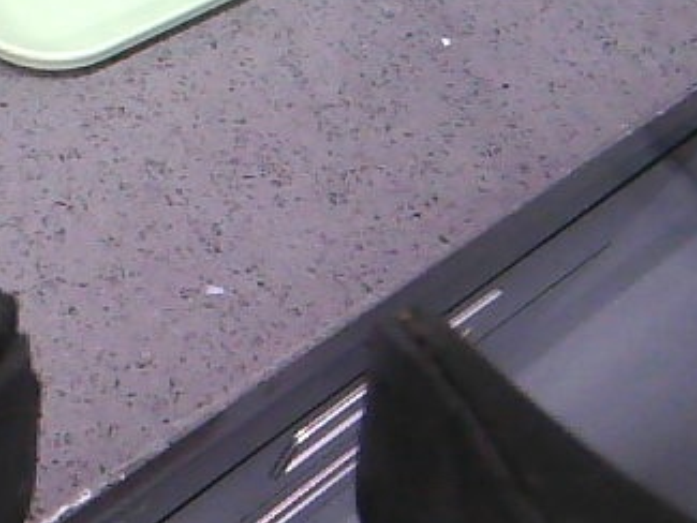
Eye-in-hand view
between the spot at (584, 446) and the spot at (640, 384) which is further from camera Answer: The spot at (640, 384), by depth.
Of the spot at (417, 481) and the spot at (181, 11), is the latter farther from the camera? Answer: Yes.
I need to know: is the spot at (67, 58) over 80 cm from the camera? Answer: No.
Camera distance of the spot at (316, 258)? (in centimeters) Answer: It's roughly 33.3 cm from the lens.
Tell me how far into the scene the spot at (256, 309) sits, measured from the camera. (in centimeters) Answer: It's 32.0 cm away.
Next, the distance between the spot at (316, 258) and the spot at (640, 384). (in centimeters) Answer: That's roughly 77.9 cm.
